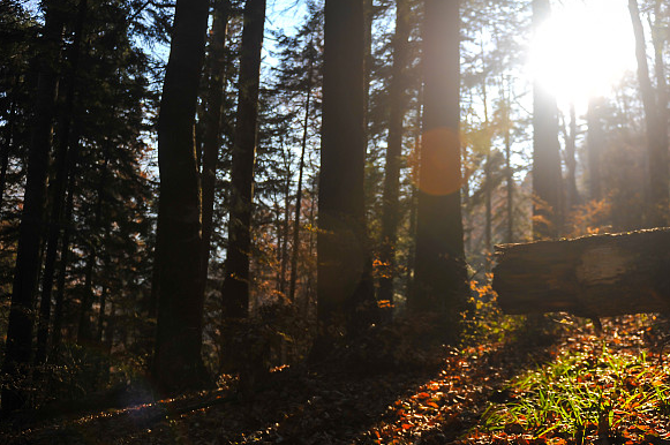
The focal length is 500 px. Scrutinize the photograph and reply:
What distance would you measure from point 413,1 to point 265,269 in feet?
26.9

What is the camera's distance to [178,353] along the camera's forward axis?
25.4 feet

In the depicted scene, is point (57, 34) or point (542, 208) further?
point (542, 208)

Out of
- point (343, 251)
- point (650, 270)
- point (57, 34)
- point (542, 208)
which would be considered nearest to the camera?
point (650, 270)

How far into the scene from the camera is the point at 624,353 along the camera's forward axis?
7000 millimetres

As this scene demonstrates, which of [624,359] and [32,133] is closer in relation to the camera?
[624,359]

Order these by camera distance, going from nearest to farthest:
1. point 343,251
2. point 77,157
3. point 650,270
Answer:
point 650,270
point 343,251
point 77,157

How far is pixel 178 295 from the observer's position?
25.5 ft

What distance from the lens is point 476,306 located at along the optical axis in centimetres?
873

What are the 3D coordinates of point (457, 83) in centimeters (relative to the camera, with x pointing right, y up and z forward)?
(240, 272, 967)

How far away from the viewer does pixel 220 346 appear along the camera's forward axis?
7147 millimetres

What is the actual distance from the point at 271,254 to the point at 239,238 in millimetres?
3057

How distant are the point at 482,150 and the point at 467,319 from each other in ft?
27.5

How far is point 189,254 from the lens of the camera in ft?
25.9

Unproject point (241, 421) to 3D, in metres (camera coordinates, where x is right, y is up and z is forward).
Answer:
(-1.02, -2.19, 5.51)

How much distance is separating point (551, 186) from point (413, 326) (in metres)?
8.82

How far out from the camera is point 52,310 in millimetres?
16853

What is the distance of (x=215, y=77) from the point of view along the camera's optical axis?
1246 centimetres

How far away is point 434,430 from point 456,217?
196 inches

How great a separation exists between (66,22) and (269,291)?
7.42m

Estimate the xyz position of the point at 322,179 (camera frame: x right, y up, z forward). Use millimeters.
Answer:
(-196, 698, 8060)

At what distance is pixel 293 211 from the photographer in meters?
26.3

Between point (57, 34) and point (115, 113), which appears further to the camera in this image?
point (115, 113)
